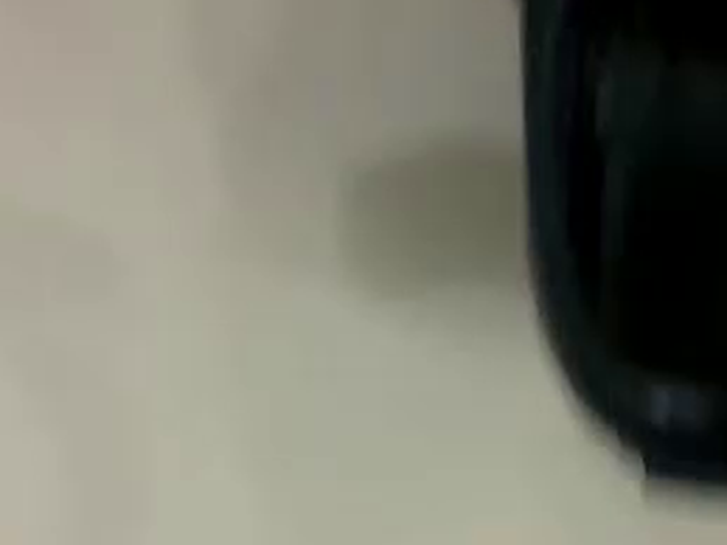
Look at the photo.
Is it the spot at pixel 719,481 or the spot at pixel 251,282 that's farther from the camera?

the spot at pixel 251,282

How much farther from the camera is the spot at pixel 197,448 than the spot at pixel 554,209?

14 centimetres

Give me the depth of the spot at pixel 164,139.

28 centimetres

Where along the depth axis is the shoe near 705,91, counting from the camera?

17 centimetres

